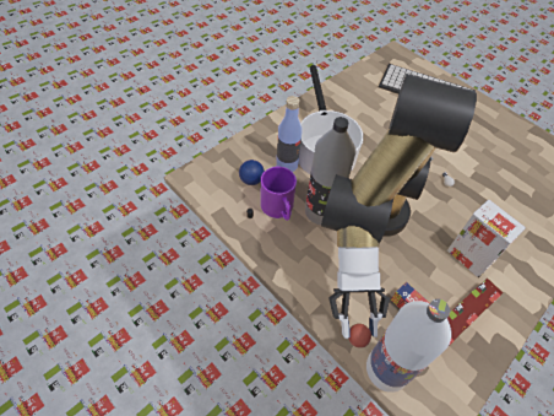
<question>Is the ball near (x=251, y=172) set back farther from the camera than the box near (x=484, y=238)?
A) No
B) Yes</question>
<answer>B</answer>
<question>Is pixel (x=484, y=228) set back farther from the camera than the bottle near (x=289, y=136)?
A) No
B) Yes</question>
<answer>A</answer>
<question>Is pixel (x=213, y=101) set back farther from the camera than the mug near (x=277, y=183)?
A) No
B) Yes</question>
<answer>B</answer>
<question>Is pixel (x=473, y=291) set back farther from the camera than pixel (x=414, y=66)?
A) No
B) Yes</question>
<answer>A</answer>
